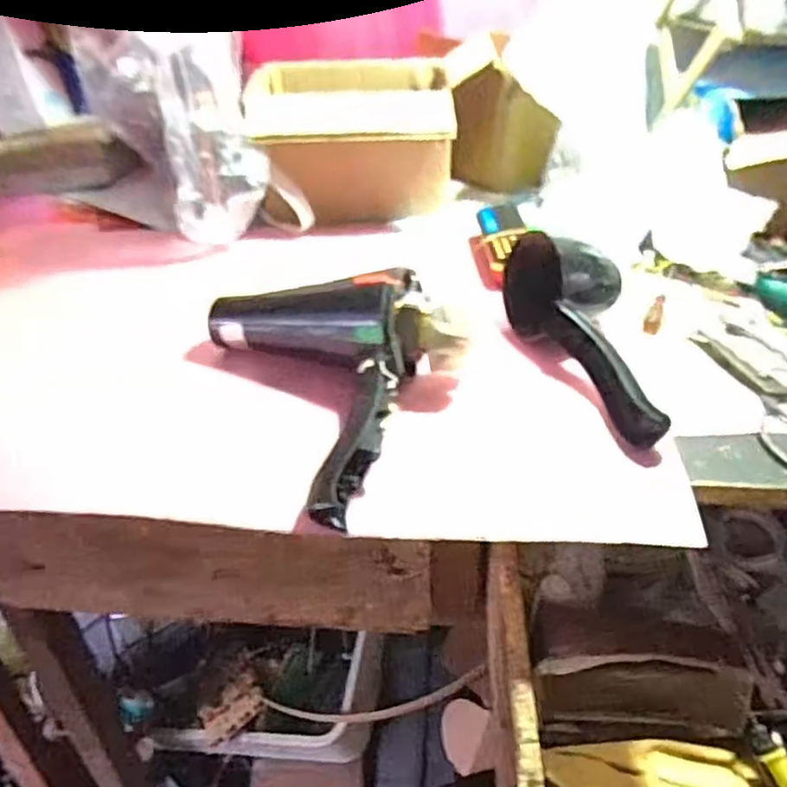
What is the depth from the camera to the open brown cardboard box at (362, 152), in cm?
76.4
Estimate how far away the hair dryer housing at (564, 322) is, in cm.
52.4
